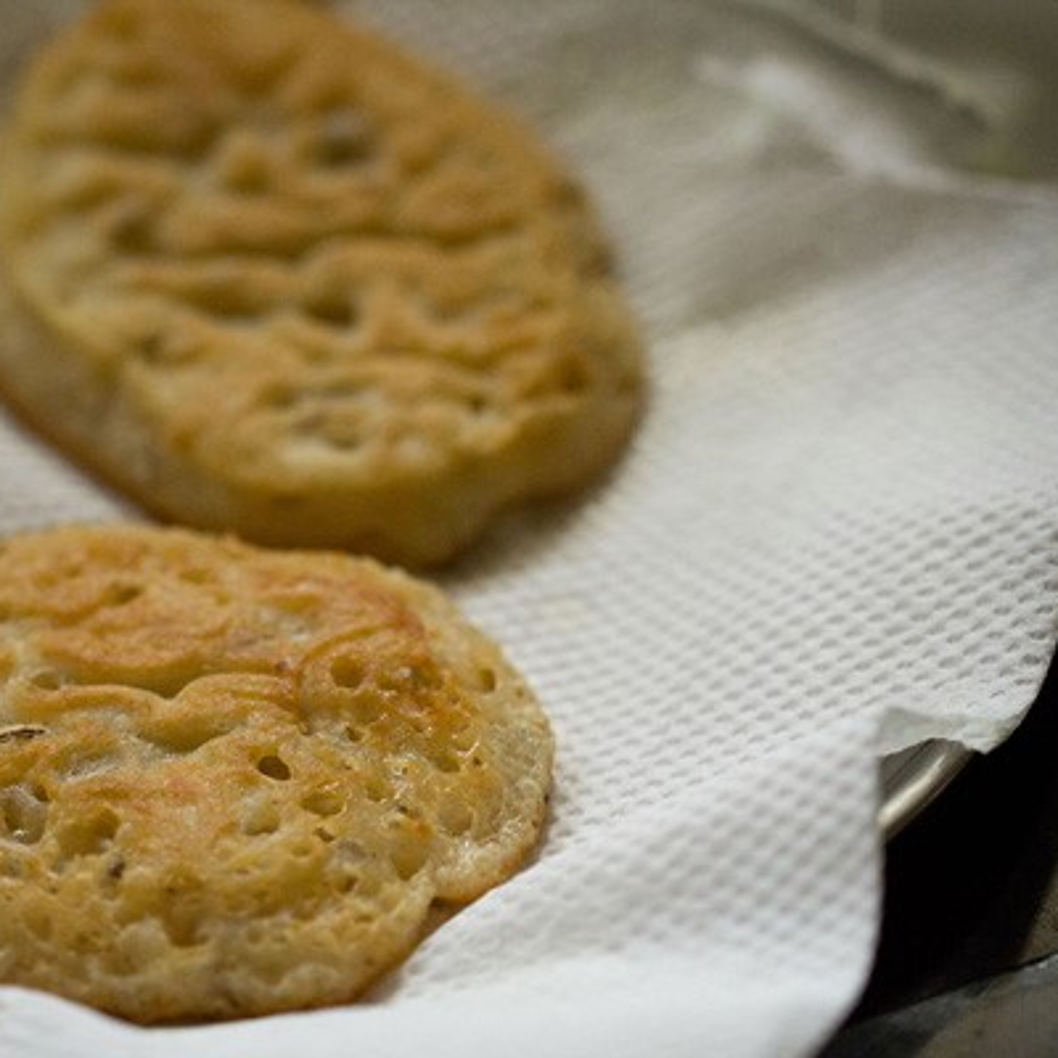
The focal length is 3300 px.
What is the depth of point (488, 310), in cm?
41.2
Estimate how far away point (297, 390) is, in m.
0.400
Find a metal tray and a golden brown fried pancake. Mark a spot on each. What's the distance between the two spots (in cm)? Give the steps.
Metal tray: pixel (916, 781), depth ≈ 33.8 cm
Golden brown fried pancake: pixel (149, 773), depth ≈ 34.0 cm
Gap across the image ≈ 7.9 cm
Depth gap = 34.0 − 33.8 = 0.2 cm
Distance = √(gap across the image² + depth gap²) = √(7.9² + 0.2²) = 7.9 cm
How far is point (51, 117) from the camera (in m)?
0.430
